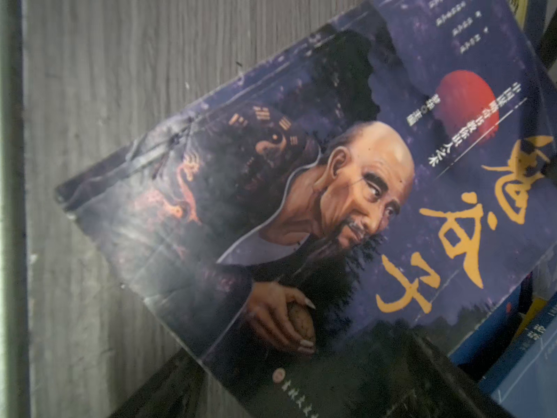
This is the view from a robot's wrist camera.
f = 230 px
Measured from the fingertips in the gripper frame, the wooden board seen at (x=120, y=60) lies 2.6 inches left, 3.7 inches up and 1.5 inches forward.
